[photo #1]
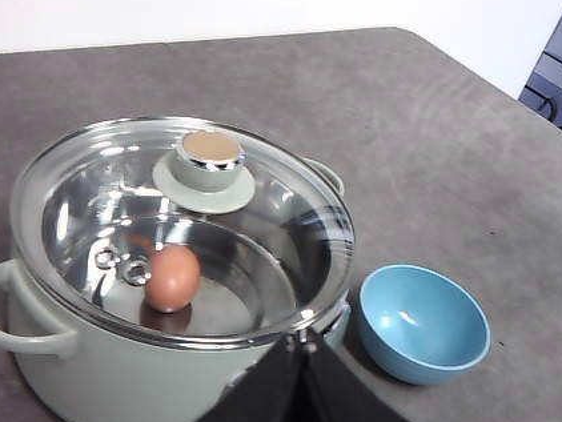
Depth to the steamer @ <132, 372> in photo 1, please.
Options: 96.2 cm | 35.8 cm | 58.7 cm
35.8 cm
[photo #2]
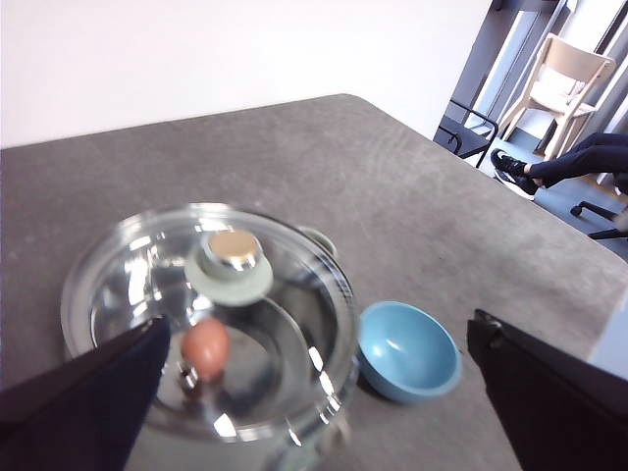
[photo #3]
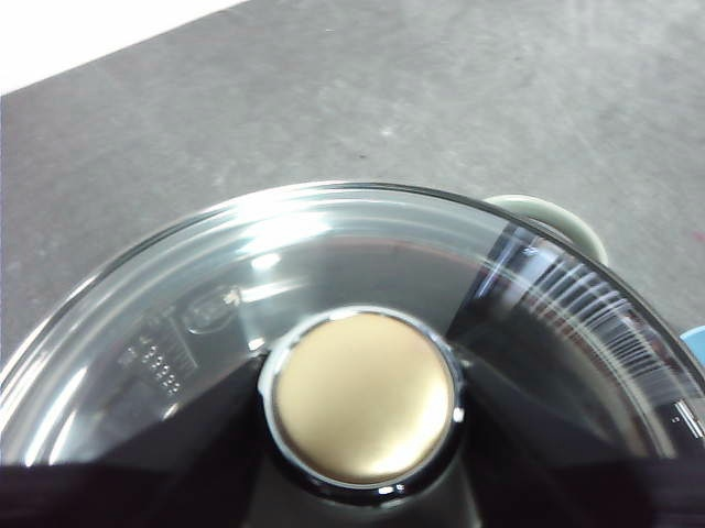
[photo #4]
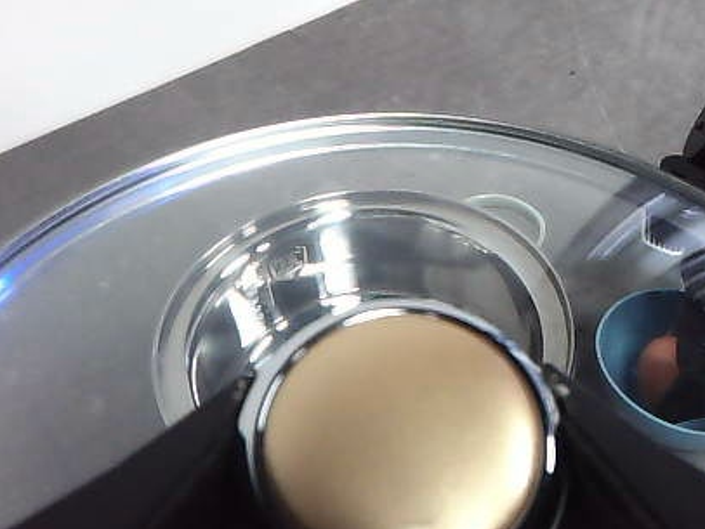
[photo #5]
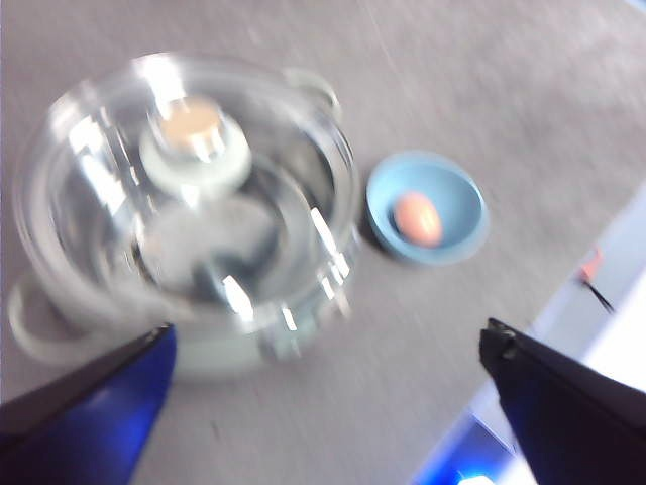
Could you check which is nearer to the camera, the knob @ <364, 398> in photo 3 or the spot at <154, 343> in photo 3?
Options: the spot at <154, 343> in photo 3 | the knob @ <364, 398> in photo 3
the knob @ <364, 398> in photo 3
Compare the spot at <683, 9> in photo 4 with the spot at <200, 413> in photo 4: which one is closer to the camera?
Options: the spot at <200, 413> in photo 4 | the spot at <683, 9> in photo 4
the spot at <200, 413> in photo 4
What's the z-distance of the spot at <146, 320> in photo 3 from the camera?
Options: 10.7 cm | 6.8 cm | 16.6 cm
16.6 cm
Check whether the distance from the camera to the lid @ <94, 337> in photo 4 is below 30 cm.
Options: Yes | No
Yes
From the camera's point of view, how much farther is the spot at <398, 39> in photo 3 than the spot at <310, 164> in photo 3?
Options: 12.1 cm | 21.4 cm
12.1 cm
